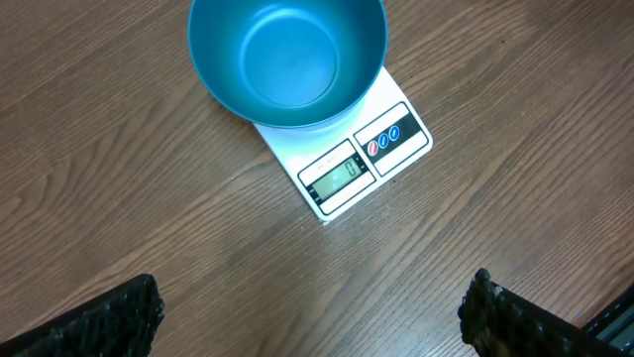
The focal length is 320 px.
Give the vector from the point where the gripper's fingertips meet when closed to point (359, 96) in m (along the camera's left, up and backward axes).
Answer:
(-0.035, 0.103, -0.174)

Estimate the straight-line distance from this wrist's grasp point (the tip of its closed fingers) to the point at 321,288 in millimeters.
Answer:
269

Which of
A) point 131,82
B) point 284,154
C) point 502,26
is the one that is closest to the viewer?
point 284,154

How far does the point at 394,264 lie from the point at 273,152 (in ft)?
0.590

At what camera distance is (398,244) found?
0.357m

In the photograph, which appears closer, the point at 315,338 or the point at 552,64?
the point at 315,338

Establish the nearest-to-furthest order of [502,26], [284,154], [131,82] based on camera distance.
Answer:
[284,154] < [131,82] < [502,26]

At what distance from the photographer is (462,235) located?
36.1cm

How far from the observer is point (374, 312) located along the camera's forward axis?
350 mm

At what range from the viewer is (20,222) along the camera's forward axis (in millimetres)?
343

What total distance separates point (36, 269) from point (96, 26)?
0.908 ft

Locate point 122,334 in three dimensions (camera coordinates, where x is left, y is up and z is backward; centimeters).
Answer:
(4.9, -3.9, -8.0)

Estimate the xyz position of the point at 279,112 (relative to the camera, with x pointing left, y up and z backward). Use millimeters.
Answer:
(40, 69, -332)

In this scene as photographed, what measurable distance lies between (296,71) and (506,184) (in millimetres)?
269

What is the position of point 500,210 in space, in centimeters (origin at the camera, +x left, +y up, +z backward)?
(-20.8, -3.6, -36.5)

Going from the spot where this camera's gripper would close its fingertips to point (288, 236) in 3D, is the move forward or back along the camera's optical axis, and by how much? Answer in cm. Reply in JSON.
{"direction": "forward", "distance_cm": 25.8}

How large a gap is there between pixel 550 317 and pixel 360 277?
29.4 centimetres

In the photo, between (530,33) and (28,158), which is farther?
(530,33)

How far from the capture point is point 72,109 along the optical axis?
356 millimetres

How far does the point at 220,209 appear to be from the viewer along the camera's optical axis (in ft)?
1.156

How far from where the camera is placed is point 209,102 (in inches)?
14.27

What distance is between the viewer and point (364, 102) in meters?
0.345

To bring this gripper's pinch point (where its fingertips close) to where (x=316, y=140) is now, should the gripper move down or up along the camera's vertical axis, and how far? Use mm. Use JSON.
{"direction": "up", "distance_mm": 75}

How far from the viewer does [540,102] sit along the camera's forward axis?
1.240ft

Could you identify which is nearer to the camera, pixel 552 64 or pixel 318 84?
pixel 318 84

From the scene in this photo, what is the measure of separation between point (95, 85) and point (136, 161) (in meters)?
0.099

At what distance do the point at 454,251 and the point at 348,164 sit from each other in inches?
6.12
